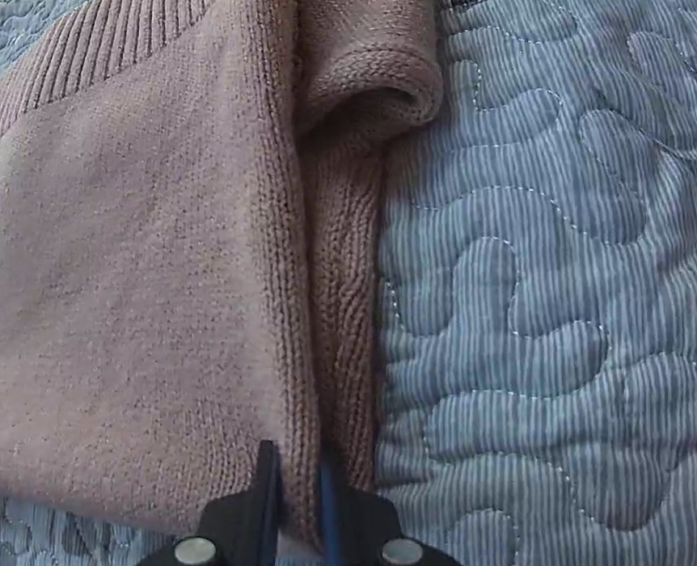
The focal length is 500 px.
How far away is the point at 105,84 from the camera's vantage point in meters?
0.184

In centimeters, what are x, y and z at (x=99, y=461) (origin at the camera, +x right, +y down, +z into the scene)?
(-8.0, 5.6, 13.8)

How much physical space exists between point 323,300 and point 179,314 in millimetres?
52

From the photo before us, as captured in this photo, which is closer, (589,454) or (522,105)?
(589,454)

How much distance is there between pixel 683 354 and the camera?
95 millimetres

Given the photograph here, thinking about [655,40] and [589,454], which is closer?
[589,454]

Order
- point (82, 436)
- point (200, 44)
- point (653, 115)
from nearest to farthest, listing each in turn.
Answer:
point (653, 115) → point (82, 436) → point (200, 44)

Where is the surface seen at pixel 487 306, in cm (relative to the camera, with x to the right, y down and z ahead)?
(3.2, 0.5, 11.3)

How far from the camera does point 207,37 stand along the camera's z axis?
16.6 cm

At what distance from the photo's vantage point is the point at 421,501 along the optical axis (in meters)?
0.105

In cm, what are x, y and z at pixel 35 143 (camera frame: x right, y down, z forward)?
(-14.1, -6.9, 18.9)

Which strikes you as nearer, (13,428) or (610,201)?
(610,201)

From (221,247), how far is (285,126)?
41 millimetres

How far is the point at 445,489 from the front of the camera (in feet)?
0.340

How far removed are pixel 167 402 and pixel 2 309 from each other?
11.7cm

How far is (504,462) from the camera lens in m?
0.101

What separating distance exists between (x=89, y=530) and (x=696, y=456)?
18.7 cm

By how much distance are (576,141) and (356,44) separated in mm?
67

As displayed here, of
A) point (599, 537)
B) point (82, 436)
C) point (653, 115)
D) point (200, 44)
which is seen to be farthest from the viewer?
point (200, 44)

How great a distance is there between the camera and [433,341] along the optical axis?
115mm

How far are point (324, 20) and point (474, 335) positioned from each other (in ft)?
0.358

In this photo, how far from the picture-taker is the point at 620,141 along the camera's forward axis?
0.113 metres

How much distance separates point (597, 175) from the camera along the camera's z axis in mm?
112
